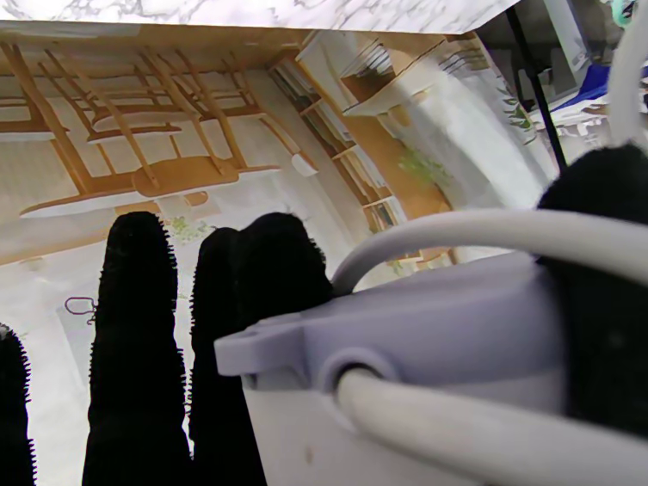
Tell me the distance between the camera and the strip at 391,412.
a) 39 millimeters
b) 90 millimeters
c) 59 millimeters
c) 59 millimeters
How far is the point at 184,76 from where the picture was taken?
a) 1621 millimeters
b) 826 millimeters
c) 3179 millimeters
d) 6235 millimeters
b) 826 millimeters
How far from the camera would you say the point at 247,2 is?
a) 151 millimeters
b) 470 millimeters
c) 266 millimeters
b) 470 millimeters
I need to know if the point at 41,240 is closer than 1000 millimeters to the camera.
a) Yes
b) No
a) Yes
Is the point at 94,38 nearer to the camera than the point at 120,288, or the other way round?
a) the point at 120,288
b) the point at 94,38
a) the point at 120,288
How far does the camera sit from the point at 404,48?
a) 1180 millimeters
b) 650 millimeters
a) 1180 millimeters
